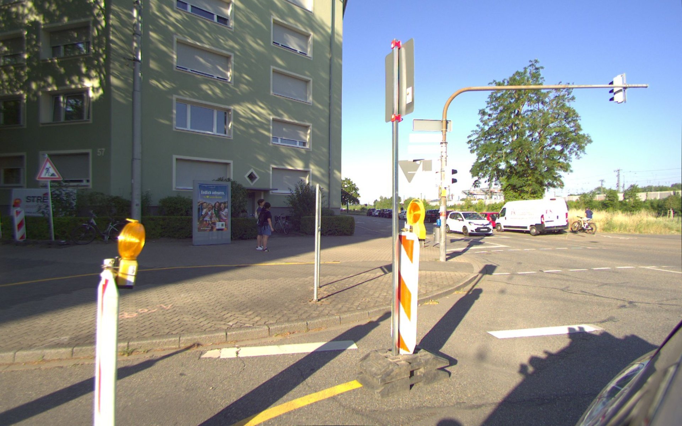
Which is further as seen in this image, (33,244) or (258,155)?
(258,155)

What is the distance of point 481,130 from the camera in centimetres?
3954

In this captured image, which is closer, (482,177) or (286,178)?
(286,178)

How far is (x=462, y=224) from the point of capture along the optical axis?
21.7 metres

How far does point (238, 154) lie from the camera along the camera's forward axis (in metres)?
19.8

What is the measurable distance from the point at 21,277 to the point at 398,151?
8.30 metres

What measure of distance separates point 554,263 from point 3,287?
1283 centimetres

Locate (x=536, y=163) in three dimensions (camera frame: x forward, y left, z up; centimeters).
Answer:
(3429, -1945, 428)

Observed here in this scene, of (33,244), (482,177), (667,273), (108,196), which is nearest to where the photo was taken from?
(667,273)

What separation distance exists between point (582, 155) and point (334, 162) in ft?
90.7

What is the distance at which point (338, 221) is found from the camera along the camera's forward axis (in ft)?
65.7

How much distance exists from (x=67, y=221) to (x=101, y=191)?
13.4 feet

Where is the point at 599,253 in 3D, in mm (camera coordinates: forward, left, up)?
(11921, -8874, -1454)

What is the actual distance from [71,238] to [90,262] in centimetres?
432

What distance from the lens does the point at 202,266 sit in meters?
8.55

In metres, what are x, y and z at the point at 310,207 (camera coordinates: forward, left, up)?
(20.06, 1.44, 0.06)

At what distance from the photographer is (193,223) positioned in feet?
42.2

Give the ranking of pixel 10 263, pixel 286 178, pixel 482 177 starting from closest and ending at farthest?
pixel 10 263 → pixel 286 178 → pixel 482 177

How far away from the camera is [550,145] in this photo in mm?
37223

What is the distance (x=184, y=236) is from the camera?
14.6 m

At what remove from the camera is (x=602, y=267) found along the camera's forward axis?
9.04 meters

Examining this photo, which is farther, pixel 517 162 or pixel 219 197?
pixel 517 162

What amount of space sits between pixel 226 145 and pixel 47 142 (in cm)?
811
